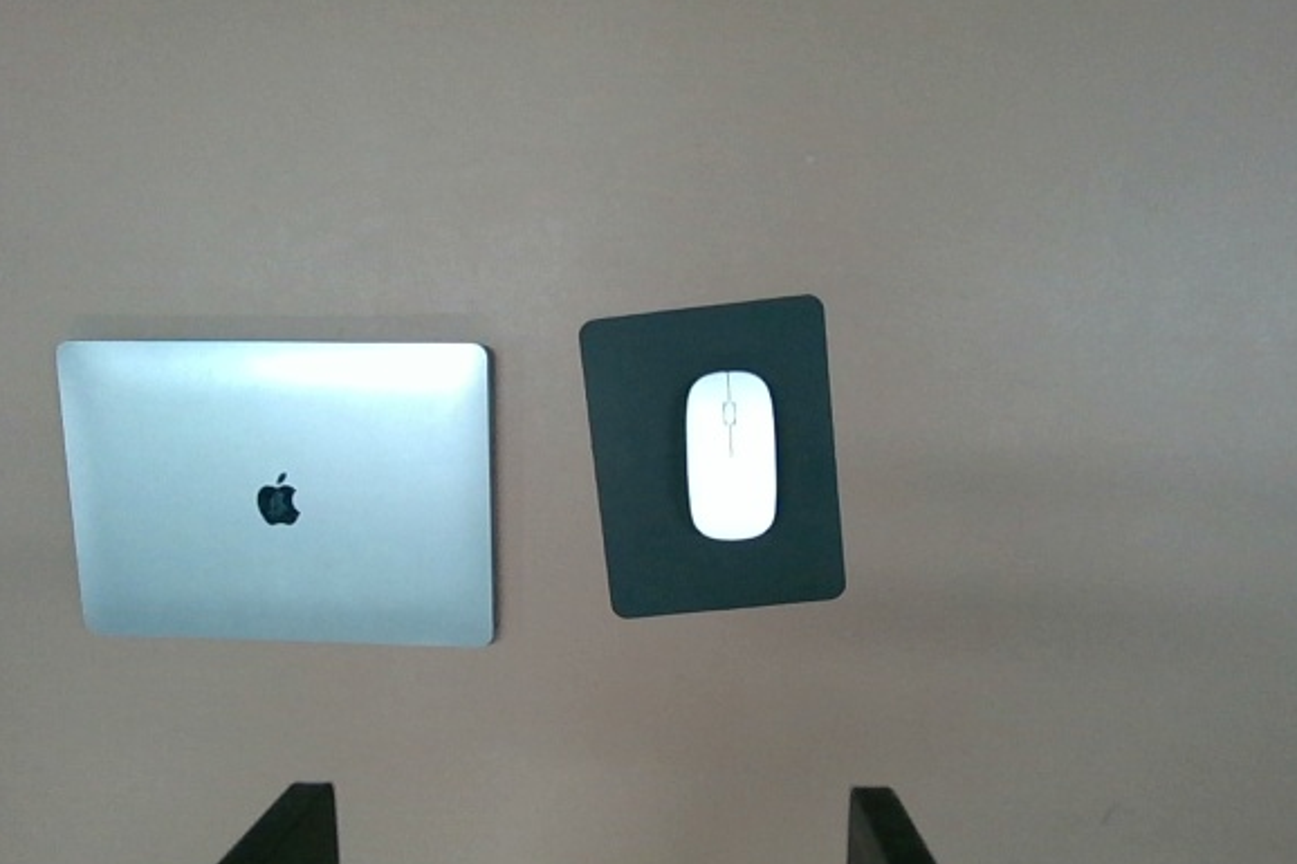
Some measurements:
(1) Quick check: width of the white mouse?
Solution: 5.8 centimeters.
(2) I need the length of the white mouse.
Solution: 11.2 centimeters.
